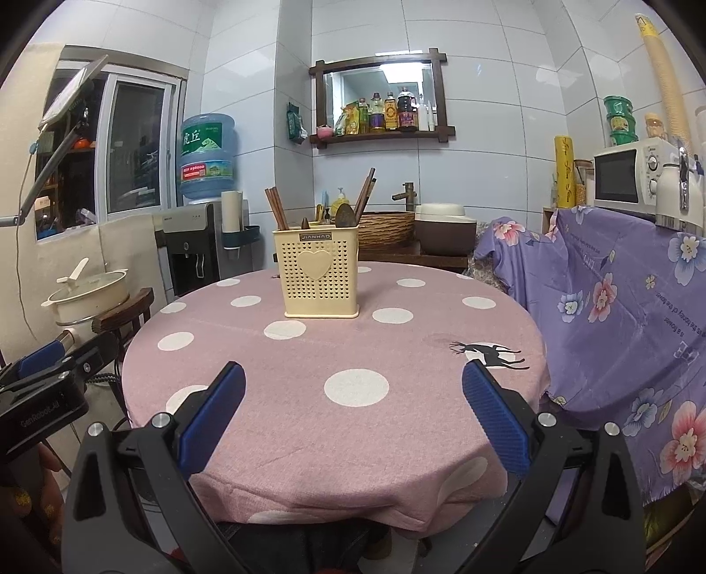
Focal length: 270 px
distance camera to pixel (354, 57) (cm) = 116.1
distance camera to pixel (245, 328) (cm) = 43.6
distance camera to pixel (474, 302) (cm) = 50.9
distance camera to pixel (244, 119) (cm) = 104.4
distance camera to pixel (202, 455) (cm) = 6.3
